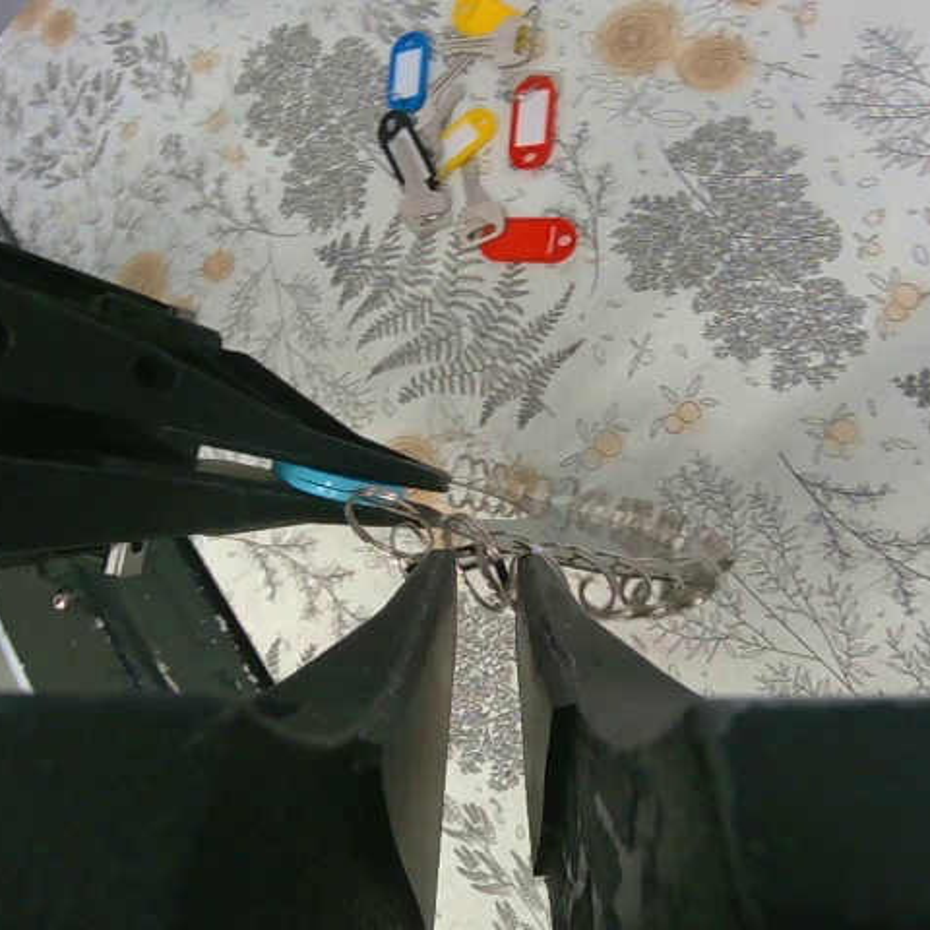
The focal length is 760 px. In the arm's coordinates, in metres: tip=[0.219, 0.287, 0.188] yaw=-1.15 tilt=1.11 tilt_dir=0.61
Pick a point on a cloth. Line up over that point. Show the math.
Cloth: at (816, 334)
Spot straight below the gripper: (642, 600)
Gap right in the image ≈ 0.076 m
Gap up in the image ≈ 0.106 m
Image right, in the arm's axes = (cos(yaw), sin(yaw)) = (cos(-1.15), sin(-1.15)) = (0.408, -0.913)
Image up, in the arm's axes = (-sin(yaw), cos(yaw)) = (0.913, 0.408)
Move = gap right * image right + gap up * image up = 0.076 * (0.408, -0.913) + 0.106 * (0.913, 0.408) = (0.128, -0.026) m
Target = tip + move = (0.219, 0.287) + (0.128, -0.026) = (0.347, 0.261) m
Length of the move = sqrt(0.128^2 + (-0.026)^2) = 0.131 m
Already lined up (within 0.02 m)? 0.131 >= 0.02, so no
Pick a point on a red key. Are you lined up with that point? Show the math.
Red key: at (545, 241)
Spot straight below the gripper: (642, 600)
Gap right in the image ≈ -0.038 m
Gap up in the image ≈ 0.166 m
Image right, in the arm's axes = (cos(yaw), sin(yaw)) = (cos(-1.15), sin(-1.15)) = (0.408, -0.913)
Image up, in the arm's axes = (-sin(yaw), cos(yaw)) = (0.913, 0.408)
Move = gap right * image right + gap up * image up = -0.038 * (0.408, -0.913) + 0.166 * (0.913, 0.408) = (0.136, 0.102) m
Target = tip + move = (0.219, 0.287) + (0.136, 0.102) = (0.355, 0.389) m
Length of the move = sqrt(0.136^2 + 0.102^2) = 0.170 m
Lined up (within 0.02 m)? 0.170 >= 0.02, so no
